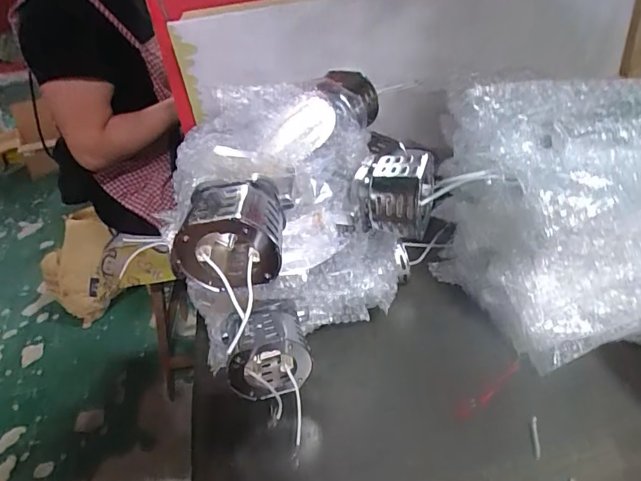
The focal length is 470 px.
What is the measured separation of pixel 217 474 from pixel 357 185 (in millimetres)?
215

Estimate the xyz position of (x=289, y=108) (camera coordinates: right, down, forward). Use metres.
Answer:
(-0.022, -0.091, 0.320)

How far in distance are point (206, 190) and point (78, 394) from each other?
144.5 cm

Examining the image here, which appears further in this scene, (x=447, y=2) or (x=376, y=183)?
(x=447, y=2)

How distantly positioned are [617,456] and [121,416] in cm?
137.3

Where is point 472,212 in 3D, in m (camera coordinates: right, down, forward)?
(0.120, -0.022, 0.370)

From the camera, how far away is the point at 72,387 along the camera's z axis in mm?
1457

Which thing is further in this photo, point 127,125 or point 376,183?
point 127,125

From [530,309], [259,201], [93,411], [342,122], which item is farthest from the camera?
[93,411]

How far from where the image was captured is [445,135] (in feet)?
1.372

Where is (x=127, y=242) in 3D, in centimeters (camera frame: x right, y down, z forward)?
(-45.5, 0.4, 110.1)

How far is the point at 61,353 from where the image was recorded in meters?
1.585

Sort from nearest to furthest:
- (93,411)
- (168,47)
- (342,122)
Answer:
(342,122), (168,47), (93,411)

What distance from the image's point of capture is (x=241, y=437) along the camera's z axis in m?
0.323

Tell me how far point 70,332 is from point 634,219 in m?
1.843

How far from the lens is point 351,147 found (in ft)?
1.186

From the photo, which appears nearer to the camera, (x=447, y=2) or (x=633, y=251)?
(x=633, y=251)

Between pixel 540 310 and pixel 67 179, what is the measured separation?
3.434 ft

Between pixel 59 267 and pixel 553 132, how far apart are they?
1853mm

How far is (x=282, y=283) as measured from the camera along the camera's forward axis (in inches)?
12.30

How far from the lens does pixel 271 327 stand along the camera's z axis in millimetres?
349

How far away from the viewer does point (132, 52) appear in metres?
1.011

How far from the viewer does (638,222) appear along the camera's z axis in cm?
28.2
